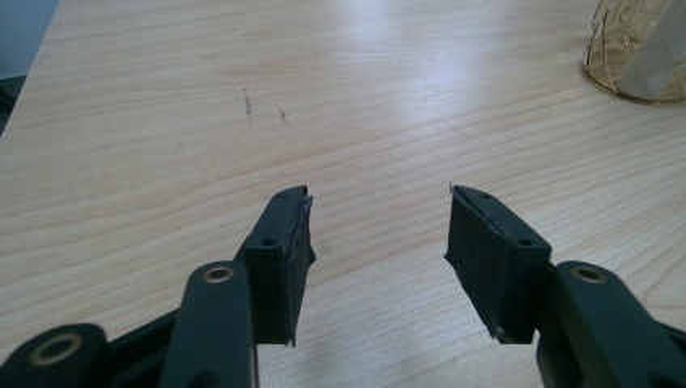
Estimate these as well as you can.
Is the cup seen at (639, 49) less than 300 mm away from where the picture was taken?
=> Yes
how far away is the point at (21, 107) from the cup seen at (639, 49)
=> Roughly 397 mm in a straight line.
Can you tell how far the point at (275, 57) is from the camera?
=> Its depth is about 269 mm.
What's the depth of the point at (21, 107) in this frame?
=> Somewhere near 235 mm.
